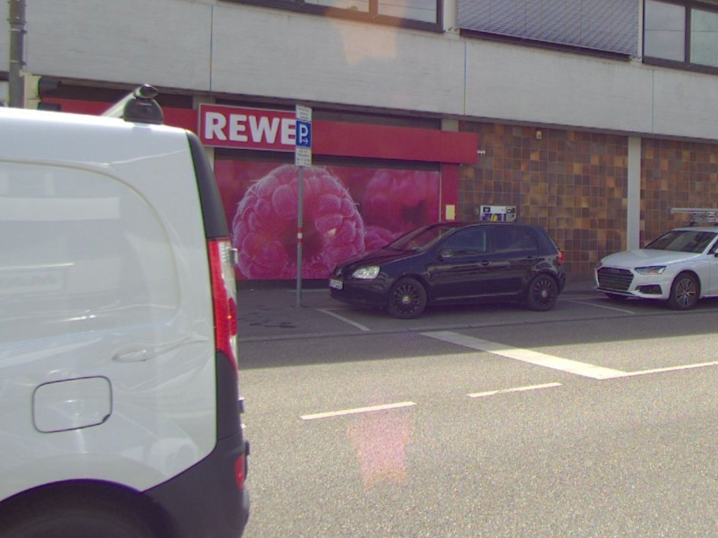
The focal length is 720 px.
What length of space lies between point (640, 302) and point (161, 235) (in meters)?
11.8

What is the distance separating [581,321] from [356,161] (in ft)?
19.6

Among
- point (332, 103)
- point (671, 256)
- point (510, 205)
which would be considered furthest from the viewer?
point (510, 205)

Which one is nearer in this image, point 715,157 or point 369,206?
point 369,206

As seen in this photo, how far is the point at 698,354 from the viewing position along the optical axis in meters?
7.89

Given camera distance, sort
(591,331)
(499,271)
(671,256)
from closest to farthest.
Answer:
(591,331)
(499,271)
(671,256)

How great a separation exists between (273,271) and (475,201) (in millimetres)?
13364

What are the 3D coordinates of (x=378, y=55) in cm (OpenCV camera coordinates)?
(38, -408, 1398)

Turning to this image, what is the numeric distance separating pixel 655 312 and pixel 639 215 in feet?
21.5

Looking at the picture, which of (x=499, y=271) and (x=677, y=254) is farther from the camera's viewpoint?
(x=677, y=254)

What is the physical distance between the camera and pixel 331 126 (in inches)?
551

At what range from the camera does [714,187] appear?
729 inches

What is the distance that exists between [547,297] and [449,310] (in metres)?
1.88

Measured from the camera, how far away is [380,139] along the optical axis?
47.3 ft

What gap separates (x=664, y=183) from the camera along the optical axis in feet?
58.3

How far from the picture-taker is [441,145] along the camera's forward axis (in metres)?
14.9

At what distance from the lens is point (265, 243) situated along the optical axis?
250 cm

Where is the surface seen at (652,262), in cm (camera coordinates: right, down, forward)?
(517, -11, 1236)

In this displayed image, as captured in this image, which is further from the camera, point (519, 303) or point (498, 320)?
point (519, 303)

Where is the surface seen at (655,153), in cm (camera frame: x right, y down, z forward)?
(752, -279, 1761)

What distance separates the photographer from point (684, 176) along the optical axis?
18083mm

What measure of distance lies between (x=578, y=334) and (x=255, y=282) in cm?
749

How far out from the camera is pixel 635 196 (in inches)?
688
